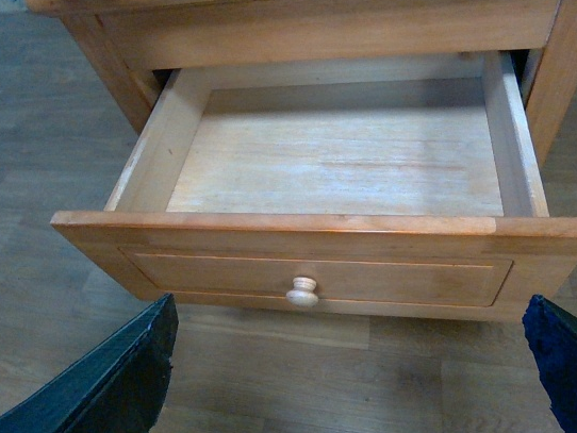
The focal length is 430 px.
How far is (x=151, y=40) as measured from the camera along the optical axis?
39.9cm

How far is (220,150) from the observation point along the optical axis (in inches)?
19.60

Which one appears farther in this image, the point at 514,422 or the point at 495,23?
the point at 514,422

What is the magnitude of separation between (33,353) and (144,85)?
561 mm

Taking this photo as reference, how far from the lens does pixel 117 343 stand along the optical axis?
0.267 feet

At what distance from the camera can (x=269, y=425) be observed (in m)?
0.61

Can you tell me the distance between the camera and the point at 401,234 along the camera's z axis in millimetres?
269

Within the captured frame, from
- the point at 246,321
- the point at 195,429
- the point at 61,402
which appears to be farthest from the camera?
the point at 246,321

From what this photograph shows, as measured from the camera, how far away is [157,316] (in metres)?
0.09

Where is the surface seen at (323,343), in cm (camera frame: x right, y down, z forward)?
(5.4, 19.5, 65.4)

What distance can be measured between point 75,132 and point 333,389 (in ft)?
3.01

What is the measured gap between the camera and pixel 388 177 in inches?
16.94

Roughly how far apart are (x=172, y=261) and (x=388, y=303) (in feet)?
0.60

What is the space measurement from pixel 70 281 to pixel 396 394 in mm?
624

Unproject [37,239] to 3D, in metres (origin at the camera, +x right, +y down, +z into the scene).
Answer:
(-0.521, 0.049, 0.902)

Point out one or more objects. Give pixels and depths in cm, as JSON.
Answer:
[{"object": "drawer", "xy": [318, 225], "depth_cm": 28.2}]

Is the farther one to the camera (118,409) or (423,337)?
(423,337)

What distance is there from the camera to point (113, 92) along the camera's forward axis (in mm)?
461
